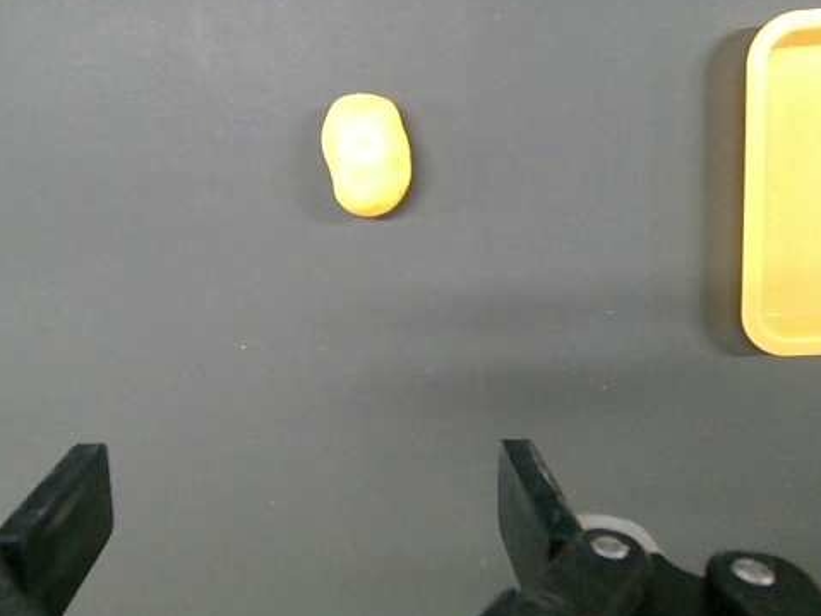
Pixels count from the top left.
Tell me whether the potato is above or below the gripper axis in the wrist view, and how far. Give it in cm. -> 9.1 centimetres up.
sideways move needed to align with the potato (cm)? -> 2.4 centimetres to the right.
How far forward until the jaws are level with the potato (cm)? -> 32.8 centimetres.
